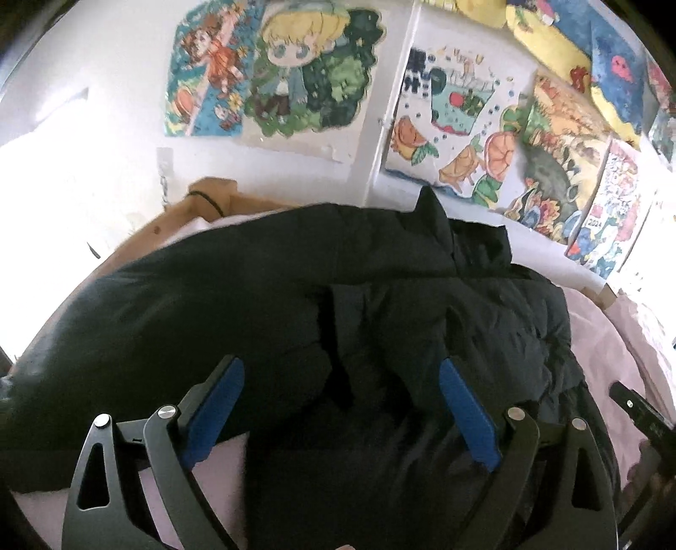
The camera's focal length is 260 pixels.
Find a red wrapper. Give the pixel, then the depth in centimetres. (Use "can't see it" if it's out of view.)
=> can't see it
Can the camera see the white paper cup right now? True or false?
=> false
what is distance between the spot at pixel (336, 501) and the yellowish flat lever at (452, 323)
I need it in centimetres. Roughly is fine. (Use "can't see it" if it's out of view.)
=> can't see it
